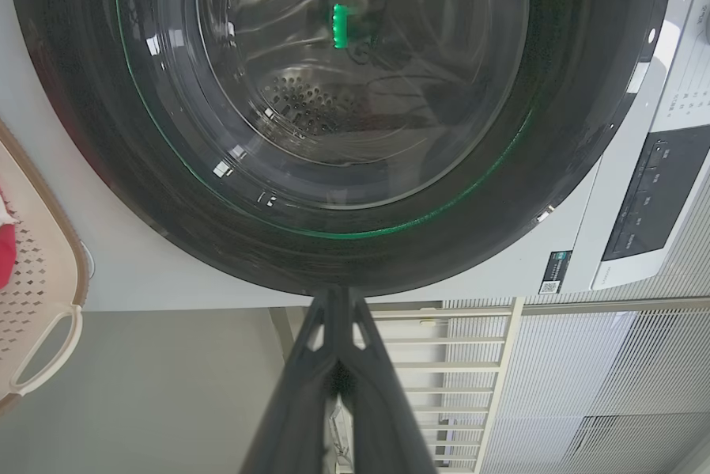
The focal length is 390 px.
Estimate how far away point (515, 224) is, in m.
0.37
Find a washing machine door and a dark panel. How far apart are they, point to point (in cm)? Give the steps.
Washing machine door: pixel (575, 118), depth ~ 31.5 cm
Dark panel: pixel (658, 189), depth ~ 40.6 cm
Offset in the image plane ~ 15.6 cm
Depth offset = 40.6 - 31.5 = 9.1 cm
Straight-line distance = sqrt(offset in the image plane**2 + depth offset**2) = sqrt(15.6**2 + 9.1**2) = 18.1 cm
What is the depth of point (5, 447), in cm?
48.8
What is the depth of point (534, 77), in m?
0.32
